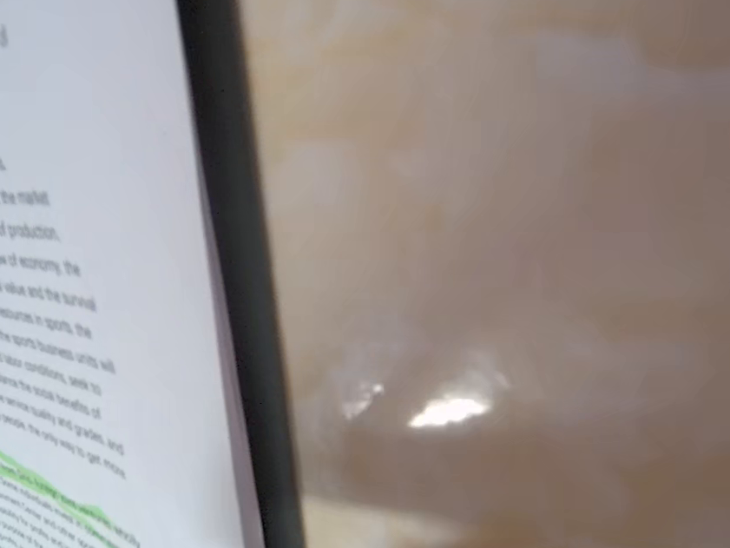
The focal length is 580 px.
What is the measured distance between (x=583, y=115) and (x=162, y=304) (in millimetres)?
67

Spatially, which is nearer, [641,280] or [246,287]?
[641,280]

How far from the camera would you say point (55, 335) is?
0.379ft

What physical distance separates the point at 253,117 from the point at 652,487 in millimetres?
68

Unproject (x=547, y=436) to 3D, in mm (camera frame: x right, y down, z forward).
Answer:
(23, 20, 80)

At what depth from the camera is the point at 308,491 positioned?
0.102 m

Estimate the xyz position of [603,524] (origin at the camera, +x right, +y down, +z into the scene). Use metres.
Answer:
(0.031, 0.031, 0.081)

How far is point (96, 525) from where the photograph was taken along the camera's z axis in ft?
0.437

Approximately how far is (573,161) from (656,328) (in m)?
0.020

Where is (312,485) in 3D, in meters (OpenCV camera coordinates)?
(-0.010, 0.036, 0.101)

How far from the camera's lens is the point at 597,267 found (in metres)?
0.072

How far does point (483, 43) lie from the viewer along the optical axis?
7.1 centimetres

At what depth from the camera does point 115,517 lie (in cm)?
12.7

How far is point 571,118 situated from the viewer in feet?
0.228

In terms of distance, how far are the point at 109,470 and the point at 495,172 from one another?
0.333 feet

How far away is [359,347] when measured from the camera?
0.088 m

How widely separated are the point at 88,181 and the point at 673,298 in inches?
3.40

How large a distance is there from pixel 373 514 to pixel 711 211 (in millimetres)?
62

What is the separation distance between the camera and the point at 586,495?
0.080 meters

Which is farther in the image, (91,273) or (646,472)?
(91,273)

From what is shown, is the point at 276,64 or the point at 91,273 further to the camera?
the point at 91,273
